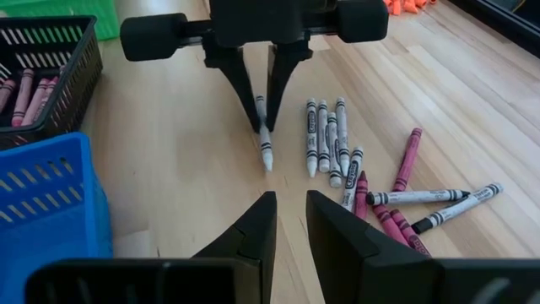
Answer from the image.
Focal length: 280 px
How far forward of the tool tip is the blue slotted plastic basket located at <55, 223>, along the tool axis?
A) 3.5 cm
B) 6.4 cm
-> B
How far does the white crayon located at <312, 105> sit to either side of the jaws?
A) left 3.2 cm
B) right 3.2 cm
-> B
If the end effector travels 6.9 cm straight along where it's pointed, does it stop short of the white crayon located at <312, 105>?
A) Yes
B) No
-> A
The black basket located at <47, 42> is to the right of the end effector, true?
A) Yes
B) No
-> B
